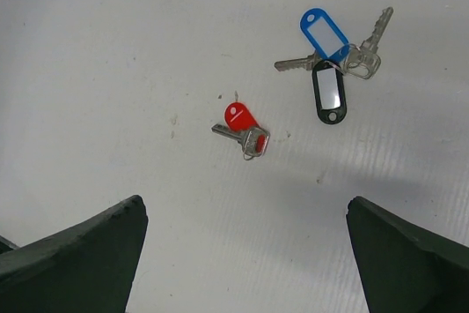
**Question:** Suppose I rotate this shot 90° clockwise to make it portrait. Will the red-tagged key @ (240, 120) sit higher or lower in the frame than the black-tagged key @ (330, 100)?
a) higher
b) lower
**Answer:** a

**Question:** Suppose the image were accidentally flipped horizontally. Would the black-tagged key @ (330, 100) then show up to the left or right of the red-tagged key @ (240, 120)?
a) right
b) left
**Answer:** b

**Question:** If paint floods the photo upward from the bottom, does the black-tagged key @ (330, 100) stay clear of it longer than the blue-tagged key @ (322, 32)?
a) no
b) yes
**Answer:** a

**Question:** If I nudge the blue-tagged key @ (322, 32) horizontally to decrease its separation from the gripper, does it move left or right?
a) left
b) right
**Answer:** a

